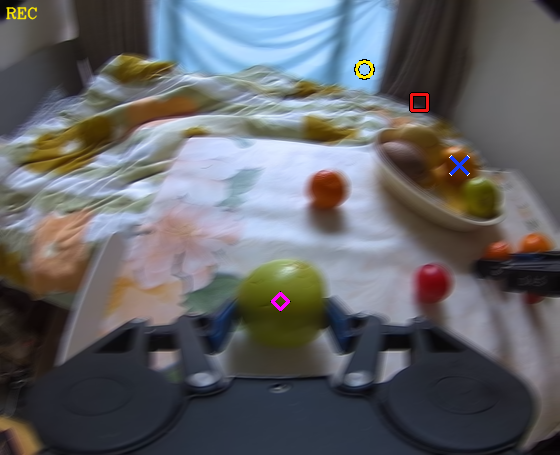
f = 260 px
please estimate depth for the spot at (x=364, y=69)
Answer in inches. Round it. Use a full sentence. The spot at (x=364, y=69) appears at a camera distance of 48 inches.
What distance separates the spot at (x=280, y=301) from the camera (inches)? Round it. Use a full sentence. In camera coordinates, the spot at (x=280, y=301) has a depth of 5 inches.
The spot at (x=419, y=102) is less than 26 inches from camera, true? no
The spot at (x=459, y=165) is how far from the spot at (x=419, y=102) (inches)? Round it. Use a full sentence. The spot at (x=419, y=102) and the spot at (x=459, y=165) sit about 51 inches from each other.
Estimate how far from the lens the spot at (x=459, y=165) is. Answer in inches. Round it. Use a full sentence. Judging by eye, the spot at (x=459, y=165) is 11 inches from the camera.
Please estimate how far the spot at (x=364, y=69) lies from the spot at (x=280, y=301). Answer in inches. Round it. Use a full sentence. The distance separating the spot at (x=364, y=69) and the spot at (x=280, y=301) is roughly 63 inches.
